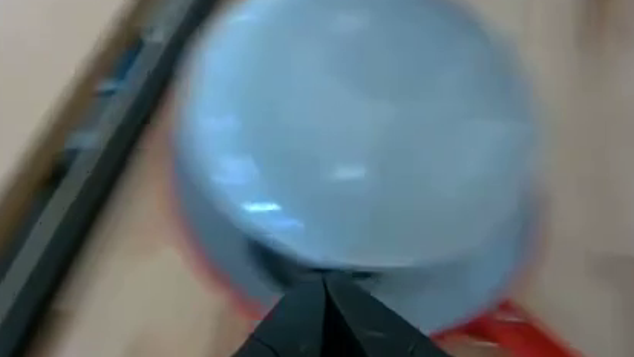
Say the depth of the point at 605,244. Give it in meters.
That's 0.268 m.
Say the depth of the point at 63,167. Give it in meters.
That's 0.353 m.
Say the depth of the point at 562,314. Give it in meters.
That's 0.248 m.
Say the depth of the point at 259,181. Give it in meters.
That's 0.113 m.
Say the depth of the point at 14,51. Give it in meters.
That's 0.434 m.
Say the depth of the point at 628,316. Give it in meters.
That's 0.245 m.
